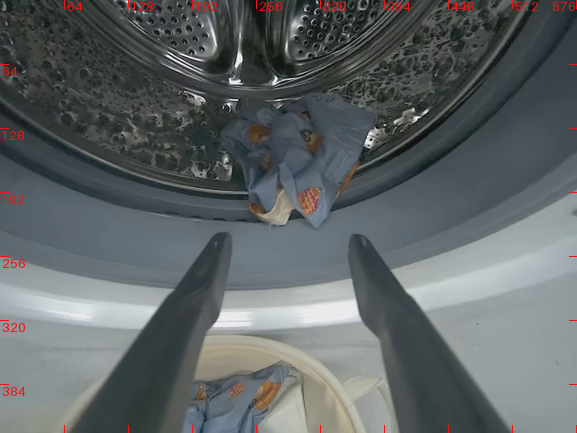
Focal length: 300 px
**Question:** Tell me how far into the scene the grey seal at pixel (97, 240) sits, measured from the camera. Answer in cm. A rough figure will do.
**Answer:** 21 cm.

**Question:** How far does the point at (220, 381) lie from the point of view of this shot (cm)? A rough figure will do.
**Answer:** 36 cm.

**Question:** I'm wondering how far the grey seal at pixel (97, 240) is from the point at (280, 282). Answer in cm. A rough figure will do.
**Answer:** 13 cm.

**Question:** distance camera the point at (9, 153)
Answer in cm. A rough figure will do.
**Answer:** 17 cm.

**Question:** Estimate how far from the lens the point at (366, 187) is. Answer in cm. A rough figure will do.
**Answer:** 23 cm.

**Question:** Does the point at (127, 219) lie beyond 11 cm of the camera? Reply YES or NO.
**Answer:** YES.

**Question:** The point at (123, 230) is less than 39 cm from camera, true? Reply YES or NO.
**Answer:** YES.

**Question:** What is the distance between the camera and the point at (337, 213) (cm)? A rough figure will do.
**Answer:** 24 cm.

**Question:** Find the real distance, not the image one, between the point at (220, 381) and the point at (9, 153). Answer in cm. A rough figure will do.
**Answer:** 32 cm.

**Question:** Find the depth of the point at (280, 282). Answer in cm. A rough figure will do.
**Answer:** 23 cm.

